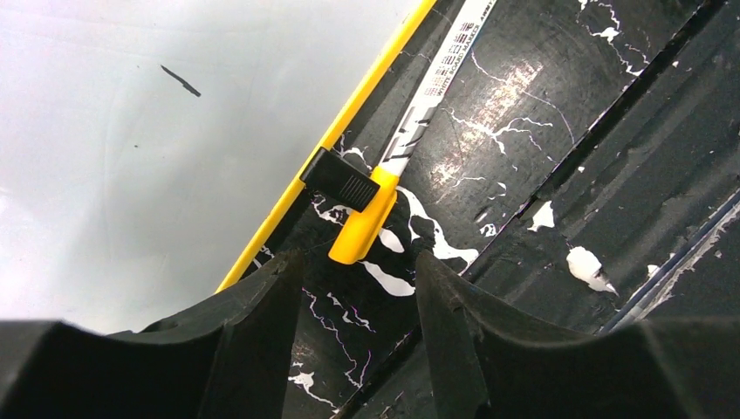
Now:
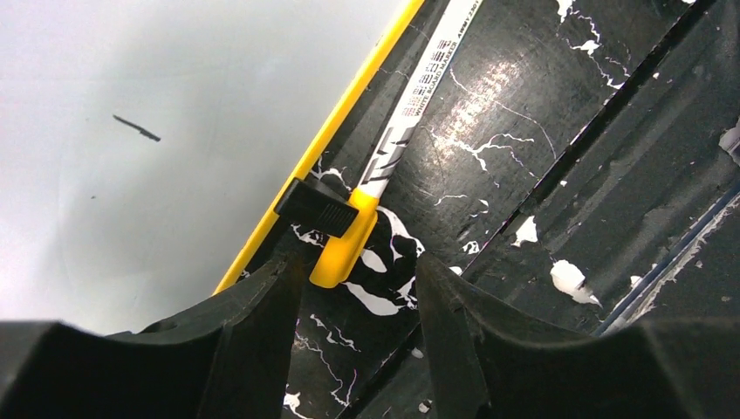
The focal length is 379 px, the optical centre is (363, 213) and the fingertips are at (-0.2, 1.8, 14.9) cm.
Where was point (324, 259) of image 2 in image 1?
[344, 235]
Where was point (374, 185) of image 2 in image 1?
[395, 163]
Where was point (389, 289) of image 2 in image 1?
[406, 269]
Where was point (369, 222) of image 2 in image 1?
[389, 200]
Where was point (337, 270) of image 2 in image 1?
[356, 247]
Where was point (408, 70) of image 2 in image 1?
[431, 53]
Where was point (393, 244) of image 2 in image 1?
[411, 224]
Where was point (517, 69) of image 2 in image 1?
[537, 54]
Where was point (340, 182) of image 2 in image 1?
[362, 161]
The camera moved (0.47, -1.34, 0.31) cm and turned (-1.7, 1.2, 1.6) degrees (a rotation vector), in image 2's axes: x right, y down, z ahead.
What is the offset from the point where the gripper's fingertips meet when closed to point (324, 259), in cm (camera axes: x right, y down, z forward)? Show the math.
Same point in image 1: (344, 235)
Lens distortion: small
Corrected for the turn = (344, 235) rotated by (1.7, -1.2, -1.6) degrees = (337, 224)
Disparity in y = 224 - 259 = -35 px
Pixels from centre = 224 - 213 = 11 px
Depth = (focal length · move down - pixels from centre · move ahead) / disparity = (379 · (-1.34) - 11 · 0.31) / (-35) = (-507.86 - 3.41) / (-35) = -511.27 / (-35) = 14.6 cm
Right of the camera = (x - centre x) · depth / focal length = (324 - 363) · 14.6 / 379 = -1.5 cm
Down from the camera = (y - centre y) · depth / focal length = (259 - 213) · 14.6 / 379 = 1.8 cm
From the fingertips = (right, down, depth) - fingertips = (-1.5, 1.8, 14.6) - (-0.2, 1.8, 14.9) = (-1.3, 0.0, -0.3) cm
Between the fingers? yes
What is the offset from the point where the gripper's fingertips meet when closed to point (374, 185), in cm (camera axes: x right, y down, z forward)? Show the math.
Same point in image 1: (395, 163)
Lens distortion: small
Corrected for the turn = (395, 163) rotated by (1.7, -1.2, -1.6) degrees = (386, 151)
Disparity in y = 151 - 185 = -34 px
Pixels from centre = 151 - 213 = -62 px
Depth = (focal length · move down - pixels from centre · move ahead) / disparity = (379 · (-1.34) - (-62) · 0.31) / (-34) = (-507.86 - (-19.22)) / (-34) = -488.64 / (-34) = 14.4 cm
Right of the camera = (x - centre x) · depth / focal length = (374 - 363) · 14.4 / 379 = 0.4 cm
Down from the camera = (y - centre y) · depth / focal length = (185 - 213) · 14.4 / 379 = -1.1 cm
From the fingertips = (right, down, depth) - fingertips = (0.4, -1.1, 14.4) - (-0.2, 1.8, 14.9) = (0.6, -2.9, -0.5) cm
Between the fingers? no
